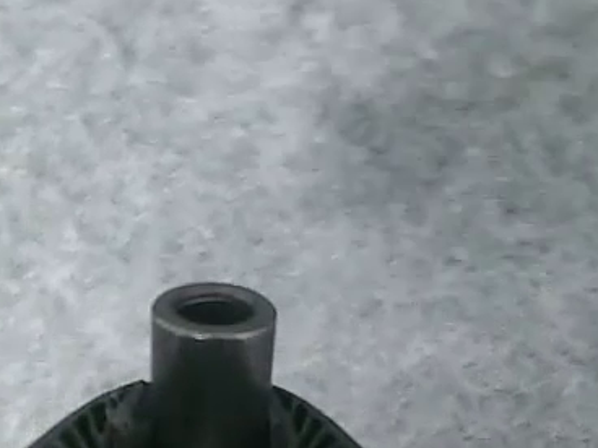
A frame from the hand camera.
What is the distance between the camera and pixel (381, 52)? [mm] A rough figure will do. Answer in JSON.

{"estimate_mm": 212}

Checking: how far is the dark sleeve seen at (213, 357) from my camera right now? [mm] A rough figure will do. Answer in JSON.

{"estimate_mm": 110}

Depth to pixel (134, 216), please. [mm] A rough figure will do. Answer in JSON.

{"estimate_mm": 217}

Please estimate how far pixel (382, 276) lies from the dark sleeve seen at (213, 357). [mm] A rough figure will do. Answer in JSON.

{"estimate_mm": 106}

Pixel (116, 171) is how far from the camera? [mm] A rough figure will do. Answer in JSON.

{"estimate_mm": 219}

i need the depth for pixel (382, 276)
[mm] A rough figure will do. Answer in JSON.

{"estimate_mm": 209}

